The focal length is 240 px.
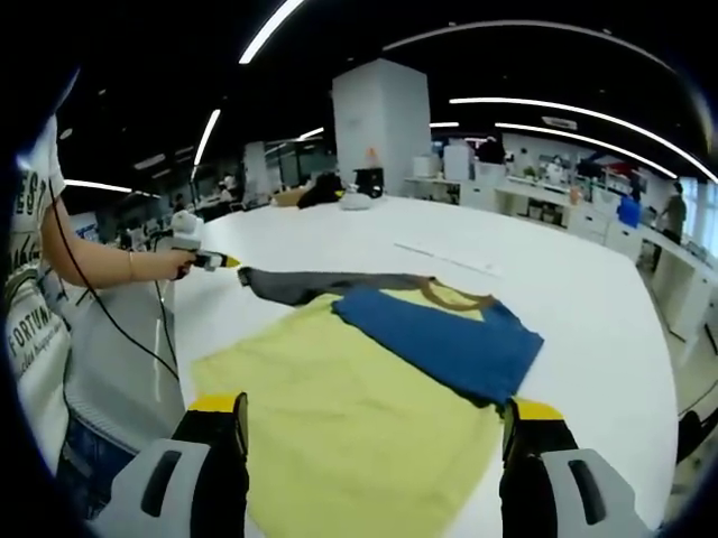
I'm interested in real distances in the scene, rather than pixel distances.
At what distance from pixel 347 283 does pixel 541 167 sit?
5454 mm

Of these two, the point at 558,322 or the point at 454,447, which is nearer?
the point at 454,447

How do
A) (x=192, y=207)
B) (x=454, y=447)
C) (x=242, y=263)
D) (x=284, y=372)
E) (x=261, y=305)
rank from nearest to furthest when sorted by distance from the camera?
(x=454, y=447) → (x=284, y=372) → (x=261, y=305) → (x=242, y=263) → (x=192, y=207)

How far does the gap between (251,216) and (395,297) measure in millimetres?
1238

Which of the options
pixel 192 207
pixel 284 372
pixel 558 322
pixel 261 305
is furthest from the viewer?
pixel 192 207

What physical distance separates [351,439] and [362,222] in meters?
0.785

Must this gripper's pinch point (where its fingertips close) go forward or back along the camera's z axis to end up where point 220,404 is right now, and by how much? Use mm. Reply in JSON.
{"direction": "back", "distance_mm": 47}

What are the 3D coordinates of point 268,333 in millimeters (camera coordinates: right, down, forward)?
(-159, 70, 345)

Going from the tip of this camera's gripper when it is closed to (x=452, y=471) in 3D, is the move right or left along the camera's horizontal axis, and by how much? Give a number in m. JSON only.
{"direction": "right", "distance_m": 0.062}

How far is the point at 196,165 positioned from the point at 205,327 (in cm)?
552.3

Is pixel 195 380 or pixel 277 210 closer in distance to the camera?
pixel 195 380

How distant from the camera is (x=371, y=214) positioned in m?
0.976

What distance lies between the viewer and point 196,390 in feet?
0.787

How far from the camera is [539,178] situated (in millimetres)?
3675

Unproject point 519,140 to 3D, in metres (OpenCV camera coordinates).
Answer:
(3.434, -3.424, 3.905)

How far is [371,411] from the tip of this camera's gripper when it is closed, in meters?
0.123

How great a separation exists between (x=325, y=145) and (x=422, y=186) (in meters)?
2.587

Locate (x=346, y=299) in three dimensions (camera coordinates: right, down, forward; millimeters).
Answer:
(-42, 18, 401)

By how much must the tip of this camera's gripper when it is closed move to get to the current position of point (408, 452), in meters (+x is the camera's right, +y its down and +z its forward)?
(0.024, 0.096, 0.055)

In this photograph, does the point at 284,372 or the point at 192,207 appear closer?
the point at 284,372

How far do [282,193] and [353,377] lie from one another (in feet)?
4.801

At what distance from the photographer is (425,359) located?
0.920ft

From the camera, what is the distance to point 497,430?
0.604 ft

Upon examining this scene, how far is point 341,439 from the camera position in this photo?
0.650 feet

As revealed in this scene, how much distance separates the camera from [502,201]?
215.1 centimetres

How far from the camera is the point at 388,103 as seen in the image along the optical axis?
8.316 feet

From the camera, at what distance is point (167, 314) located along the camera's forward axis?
1.344 feet
